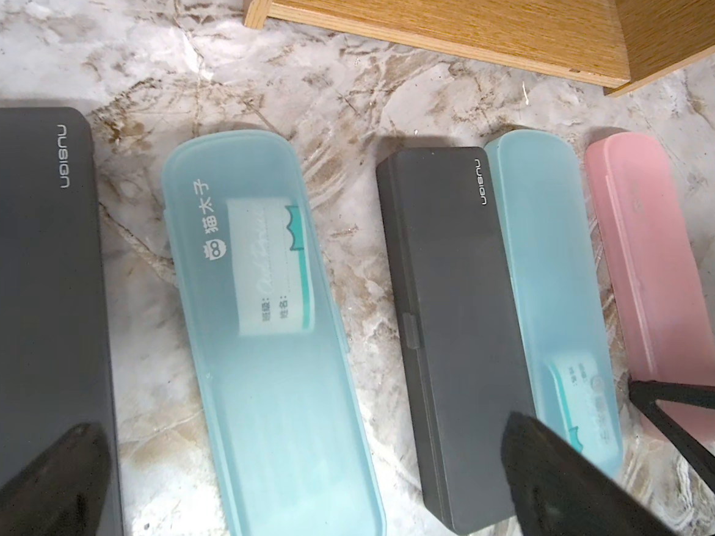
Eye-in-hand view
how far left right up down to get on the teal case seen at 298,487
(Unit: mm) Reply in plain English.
3 mm left and 110 mm down to line up with the teal case seen at 298,487.
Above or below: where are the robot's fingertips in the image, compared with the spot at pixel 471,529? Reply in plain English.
In the image, the robot's fingertips are above the spot at pixel 471,529.
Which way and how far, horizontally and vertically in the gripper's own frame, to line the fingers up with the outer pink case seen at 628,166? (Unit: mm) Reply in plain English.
The in-plane displacement from the gripper axis to the outer pink case seen at 628,166 amounts to 247 mm right and 27 mm down.
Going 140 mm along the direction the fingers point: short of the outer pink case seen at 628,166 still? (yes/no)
Yes.
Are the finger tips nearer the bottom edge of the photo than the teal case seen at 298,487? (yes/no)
No.
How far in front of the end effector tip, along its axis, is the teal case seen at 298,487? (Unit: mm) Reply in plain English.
56 mm or so.
